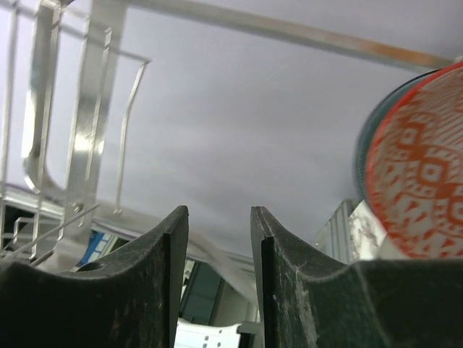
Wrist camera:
how far sideways is the patterned bowl located at (414,172) from the tool tip
Reply in plain English.

About 10.7 centimetres to the right, I think.

If the hand keeps moving straight where it points, how far until the fingertips are level with the patterned bowl located at (414,172)? Reply in plain English.

1.7 centimetres more.

